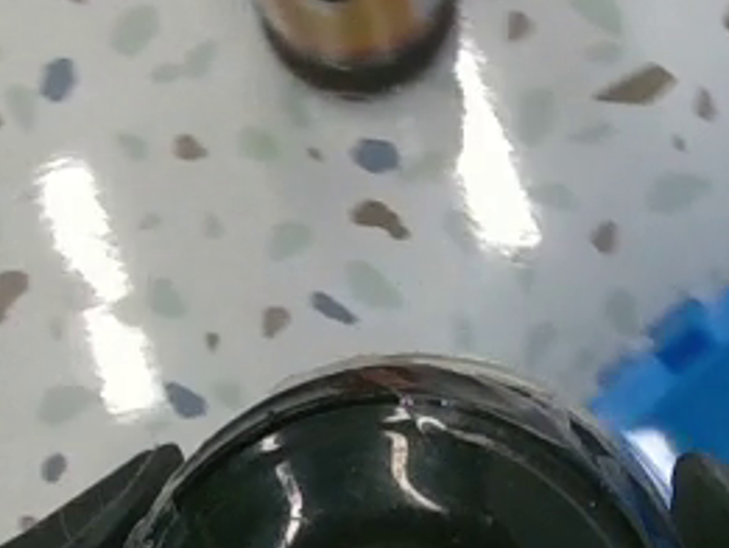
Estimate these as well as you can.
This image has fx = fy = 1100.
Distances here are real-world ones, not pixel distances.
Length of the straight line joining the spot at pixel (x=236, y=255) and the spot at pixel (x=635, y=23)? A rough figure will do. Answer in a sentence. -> The segment joining the spot at pixel (x=236, y=255) and the spot at pixel (x=635, y=23) has a length of 16 centimeters.
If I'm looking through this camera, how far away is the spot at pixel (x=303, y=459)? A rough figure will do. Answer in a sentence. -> The spot at pixel (x=303, y=459) has a depth from the camera of 10 centimeters.
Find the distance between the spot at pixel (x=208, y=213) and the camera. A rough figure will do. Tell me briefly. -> The depth of the spot at pixel (x=208, y=213) is 38 centimeters.
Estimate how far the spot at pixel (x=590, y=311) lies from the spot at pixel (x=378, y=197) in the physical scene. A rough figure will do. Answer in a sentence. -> The direct distance between the spot at pixel (x=378, y=197) and the spot at pixel (x=590, y=311) works out to 8 centimeters.
